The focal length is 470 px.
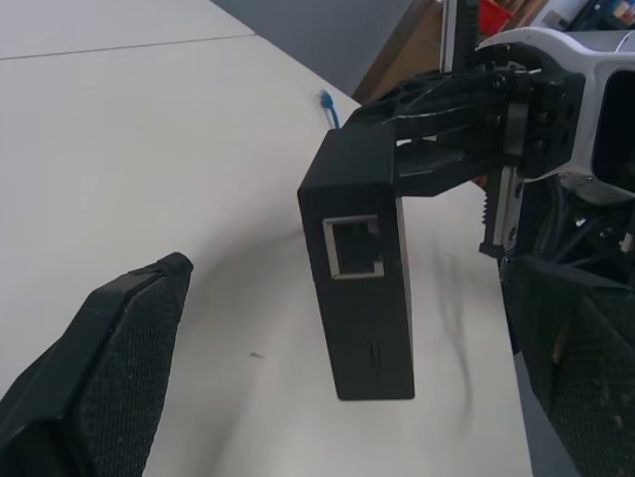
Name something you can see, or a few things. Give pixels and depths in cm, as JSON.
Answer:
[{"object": "box", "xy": [359, 266], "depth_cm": 9.9}]

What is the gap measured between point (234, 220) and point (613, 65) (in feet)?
0.655

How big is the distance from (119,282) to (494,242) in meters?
0.161

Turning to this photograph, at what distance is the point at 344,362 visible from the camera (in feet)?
0.364

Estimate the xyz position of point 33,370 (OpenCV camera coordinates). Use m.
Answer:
(-0.039, 0.018, 0.063)

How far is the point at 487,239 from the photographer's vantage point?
0.201 meters

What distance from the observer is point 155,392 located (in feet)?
0.265

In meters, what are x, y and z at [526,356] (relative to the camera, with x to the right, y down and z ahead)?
(0.041, 0.023, 0.091)

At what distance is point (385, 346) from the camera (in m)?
0.107

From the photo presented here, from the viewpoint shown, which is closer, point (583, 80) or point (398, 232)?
point (398, 232)

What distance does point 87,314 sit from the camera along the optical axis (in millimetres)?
71

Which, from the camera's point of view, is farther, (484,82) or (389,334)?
(484,82)

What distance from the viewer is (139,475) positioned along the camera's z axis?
0.241 ft

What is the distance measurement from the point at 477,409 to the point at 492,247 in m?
0.130

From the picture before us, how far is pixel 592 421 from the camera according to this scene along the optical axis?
7.1 cm

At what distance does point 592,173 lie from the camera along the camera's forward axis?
0.533 ft

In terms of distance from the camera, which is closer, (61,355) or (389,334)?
(61,355)
